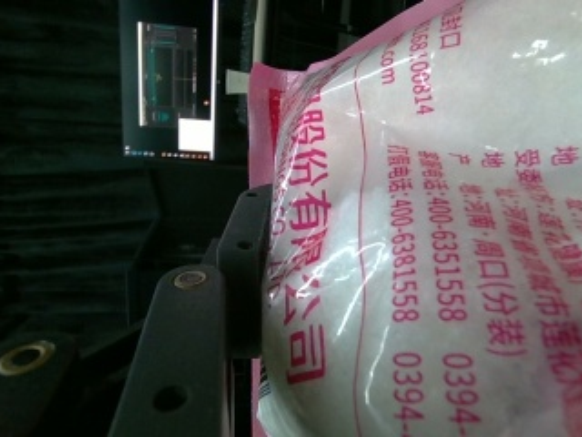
Which is closer: pixel (46, 201), pixel (190, 115)?
pixel (190, 115)
What's the camera depth reading for pixel (213, 68) (m)? Number only.
1.84
how far away is pixel (46, 201) from pixel (19, 161)
Use m. Number only.
0.25
How far into the scene is pixel (19, 161), counting from the camera (m)? Number only.
2.20
Pixel (220, 108): more than 4 m from the lens or not? (yes/no)
No.
distance from camera to pixel (177, 150) (m)? Number only.
1.95
